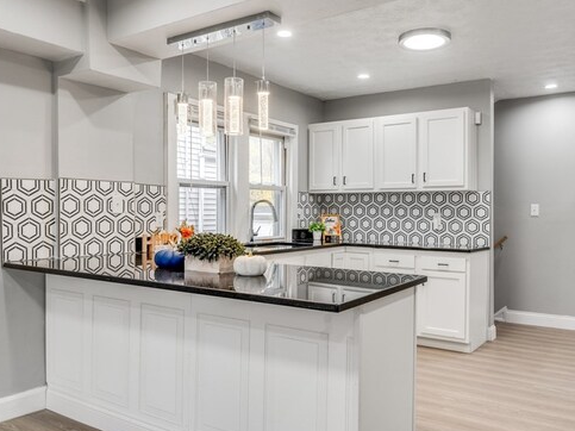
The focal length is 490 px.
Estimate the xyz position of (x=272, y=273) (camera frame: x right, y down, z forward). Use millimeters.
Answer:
(-75, 286, 2462)

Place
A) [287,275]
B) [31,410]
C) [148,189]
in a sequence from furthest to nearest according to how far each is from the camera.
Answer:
[148,189] → [31,410] → [287,275]

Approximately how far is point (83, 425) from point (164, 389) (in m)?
0.70

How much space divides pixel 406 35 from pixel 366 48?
0.42 meters

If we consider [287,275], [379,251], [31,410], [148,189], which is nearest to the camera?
[287,275]

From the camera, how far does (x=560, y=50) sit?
3.81 m

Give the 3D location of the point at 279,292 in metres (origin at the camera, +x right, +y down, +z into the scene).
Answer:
(-0.03, 0.30, 1.94)

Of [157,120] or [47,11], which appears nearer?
[47,11]

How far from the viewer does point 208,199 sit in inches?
173

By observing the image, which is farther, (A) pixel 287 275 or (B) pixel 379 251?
(B) pixel 379 251

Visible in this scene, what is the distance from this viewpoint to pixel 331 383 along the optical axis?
1.99m

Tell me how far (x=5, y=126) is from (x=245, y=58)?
6.55 ft

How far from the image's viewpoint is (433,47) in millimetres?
3631

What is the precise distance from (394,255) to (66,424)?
3.06 metres

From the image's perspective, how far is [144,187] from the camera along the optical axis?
3644 millimetres

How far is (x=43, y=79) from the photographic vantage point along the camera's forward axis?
310 centimetres

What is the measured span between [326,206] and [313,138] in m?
0.84

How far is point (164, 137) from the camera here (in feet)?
12.7

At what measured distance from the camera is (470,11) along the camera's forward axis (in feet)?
10.2

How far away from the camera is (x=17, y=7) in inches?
104

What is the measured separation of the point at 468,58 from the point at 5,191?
3560mm

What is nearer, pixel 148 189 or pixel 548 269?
pixel 148 189

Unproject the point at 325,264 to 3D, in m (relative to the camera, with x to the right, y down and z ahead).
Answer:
(0.38, 0.49, 4.86)
